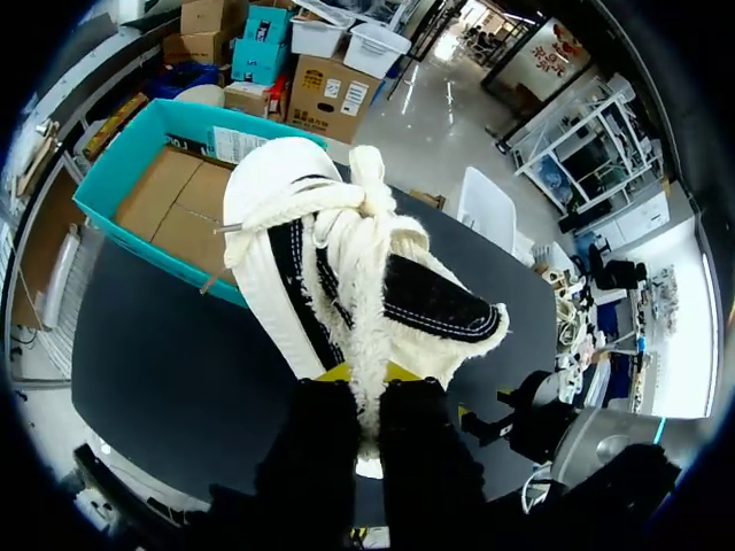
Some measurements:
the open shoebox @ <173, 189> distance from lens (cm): 32
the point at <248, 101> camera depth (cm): 103
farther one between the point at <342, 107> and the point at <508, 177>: point at <508, 177>
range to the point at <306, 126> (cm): 141
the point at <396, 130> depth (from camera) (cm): 182
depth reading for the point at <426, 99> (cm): 227
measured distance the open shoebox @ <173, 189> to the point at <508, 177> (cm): 297
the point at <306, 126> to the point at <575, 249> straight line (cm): 387
